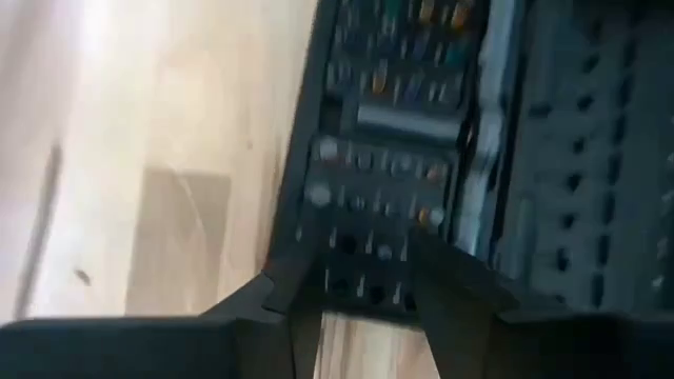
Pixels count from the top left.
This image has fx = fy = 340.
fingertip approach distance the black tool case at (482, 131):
2 in.
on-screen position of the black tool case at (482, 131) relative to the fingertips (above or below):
Above.
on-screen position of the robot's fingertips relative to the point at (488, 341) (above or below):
Above.
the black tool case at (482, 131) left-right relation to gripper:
Right.
